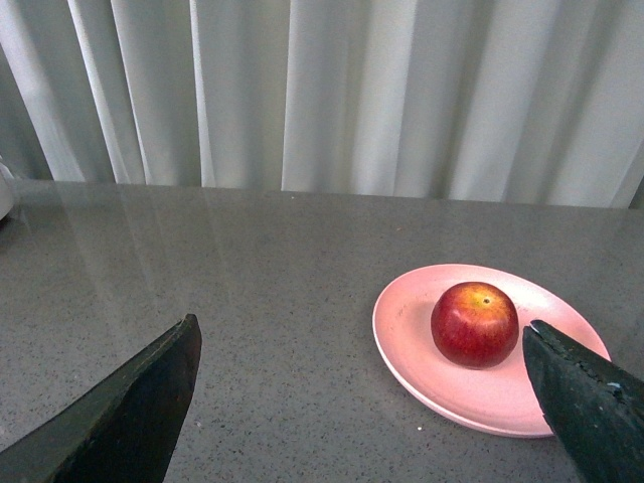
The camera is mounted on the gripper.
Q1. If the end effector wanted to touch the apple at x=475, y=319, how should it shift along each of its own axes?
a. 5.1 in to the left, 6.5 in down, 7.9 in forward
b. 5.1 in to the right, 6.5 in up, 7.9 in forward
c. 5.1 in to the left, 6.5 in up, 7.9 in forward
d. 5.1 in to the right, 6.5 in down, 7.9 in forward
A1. d.

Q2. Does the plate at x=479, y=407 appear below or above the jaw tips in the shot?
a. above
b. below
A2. b.

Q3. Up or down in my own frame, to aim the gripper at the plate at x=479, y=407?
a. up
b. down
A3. b.

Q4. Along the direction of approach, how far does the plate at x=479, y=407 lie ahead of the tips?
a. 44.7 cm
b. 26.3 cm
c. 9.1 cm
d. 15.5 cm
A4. d.

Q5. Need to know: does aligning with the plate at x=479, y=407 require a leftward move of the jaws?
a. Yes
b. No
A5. b.

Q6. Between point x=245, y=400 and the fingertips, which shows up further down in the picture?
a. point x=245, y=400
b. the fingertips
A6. a.

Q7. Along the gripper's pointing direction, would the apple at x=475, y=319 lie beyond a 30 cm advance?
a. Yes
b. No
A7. b.

